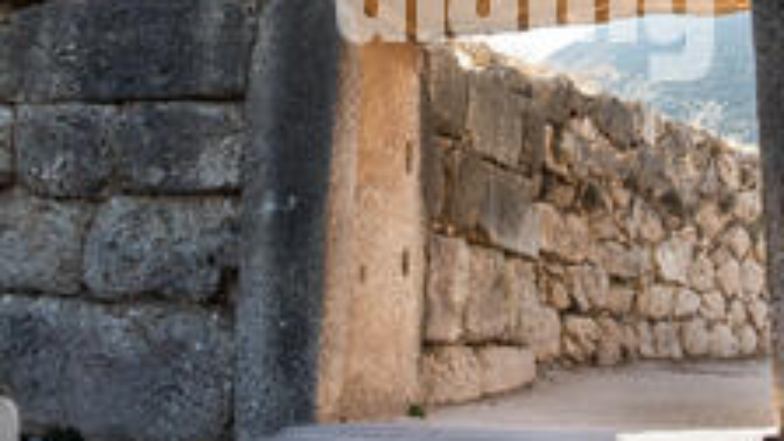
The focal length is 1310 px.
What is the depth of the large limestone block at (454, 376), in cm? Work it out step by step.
Opposite edges: (451, 345), (451, 406)
Real size ≈ 25.1 cm
Size in pixels = 406 − 345 = 61 px
Depth = focal length × real size / size in pixels = 1310 × 25.1 / 61 = 539.0 cm
